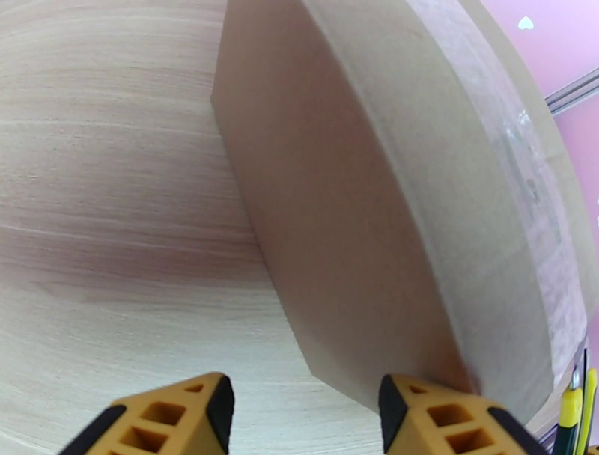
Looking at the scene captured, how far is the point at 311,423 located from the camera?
20.5cm

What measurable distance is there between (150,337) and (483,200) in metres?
0.200

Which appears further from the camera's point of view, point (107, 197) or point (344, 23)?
point (107, 197)

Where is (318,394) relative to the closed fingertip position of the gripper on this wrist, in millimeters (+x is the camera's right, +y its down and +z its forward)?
(8, 71, 122)

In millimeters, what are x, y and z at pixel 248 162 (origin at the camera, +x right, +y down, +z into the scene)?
(-32, -40, 175)

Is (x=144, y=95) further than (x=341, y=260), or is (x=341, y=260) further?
(x=144, y=95)

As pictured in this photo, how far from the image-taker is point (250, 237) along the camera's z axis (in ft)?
0.717

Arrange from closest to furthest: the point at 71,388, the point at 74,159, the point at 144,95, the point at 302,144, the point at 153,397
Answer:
the point at 153,397, the point at 302,144, the point at 71,388, the point at 74,159, the point at 144,95

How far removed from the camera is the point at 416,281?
0.246 ft

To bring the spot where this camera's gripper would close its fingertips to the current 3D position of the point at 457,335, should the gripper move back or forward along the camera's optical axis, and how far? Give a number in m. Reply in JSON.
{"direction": "back", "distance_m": 0.023}

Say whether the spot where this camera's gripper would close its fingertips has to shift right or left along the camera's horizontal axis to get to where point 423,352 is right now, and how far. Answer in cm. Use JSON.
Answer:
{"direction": "right", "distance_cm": 3.2}

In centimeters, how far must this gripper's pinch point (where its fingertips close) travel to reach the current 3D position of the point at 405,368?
3.1

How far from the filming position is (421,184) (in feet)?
0.229

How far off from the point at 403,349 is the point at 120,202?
19.7 cm

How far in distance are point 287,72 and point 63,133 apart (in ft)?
0.671

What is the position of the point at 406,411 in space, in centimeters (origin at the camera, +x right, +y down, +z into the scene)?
(2.6, 4.5, 6.6)

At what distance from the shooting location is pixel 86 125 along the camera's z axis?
0.618 ft

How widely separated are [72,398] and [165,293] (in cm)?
11.6

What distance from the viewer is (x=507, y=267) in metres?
0.076

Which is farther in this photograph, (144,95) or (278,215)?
(144,95)

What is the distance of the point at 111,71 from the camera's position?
202 millimetres

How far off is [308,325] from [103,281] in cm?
13.9

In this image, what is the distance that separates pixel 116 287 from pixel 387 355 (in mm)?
174

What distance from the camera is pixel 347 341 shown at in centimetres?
13.0

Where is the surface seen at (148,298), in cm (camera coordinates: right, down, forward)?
(-10.3, 4.3, 18.6)

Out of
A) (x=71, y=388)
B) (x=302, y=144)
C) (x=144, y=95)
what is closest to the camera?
(x=302, y=144)

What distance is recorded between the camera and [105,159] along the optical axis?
0.191m
